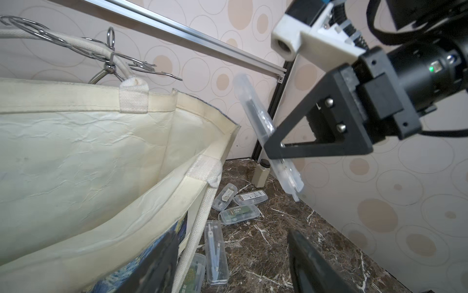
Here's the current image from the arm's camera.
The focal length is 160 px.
Based on this wrist cam shot, is the bag at (x=106, y=175) left of where the TCP is now?
=> yep
depth from camera for the bag at (x=106, y=175)
Give it in metres.
=> 0.268 m
